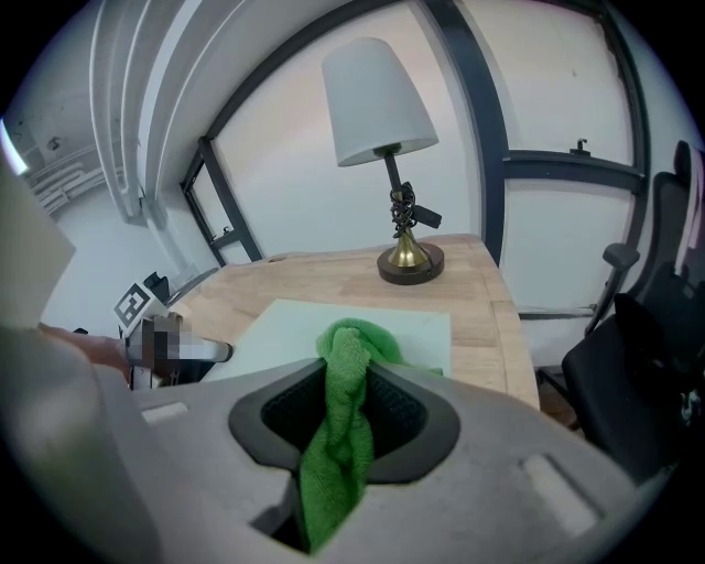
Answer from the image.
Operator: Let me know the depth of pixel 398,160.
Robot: approximately 60.3 cm
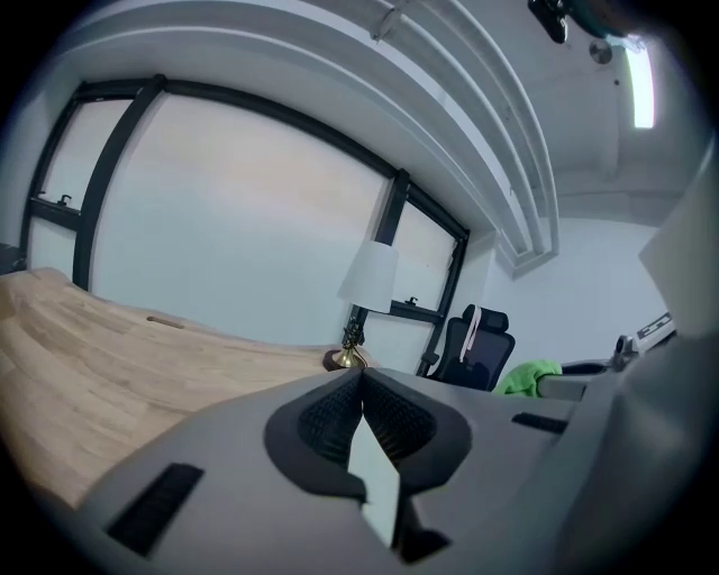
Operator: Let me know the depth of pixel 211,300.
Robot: approximately 67.0 cm
